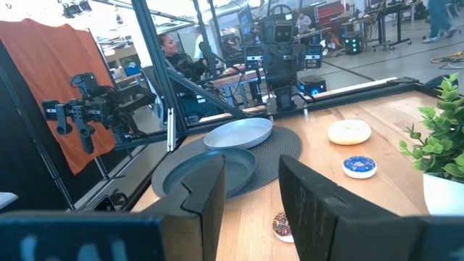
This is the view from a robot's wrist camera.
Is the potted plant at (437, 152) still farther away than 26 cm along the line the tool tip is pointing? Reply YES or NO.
NO

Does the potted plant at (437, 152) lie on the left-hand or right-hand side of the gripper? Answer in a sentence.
I'd say right.

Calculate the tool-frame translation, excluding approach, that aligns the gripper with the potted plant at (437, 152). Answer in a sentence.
It's 18.5 cm right and 4.3 cm down.

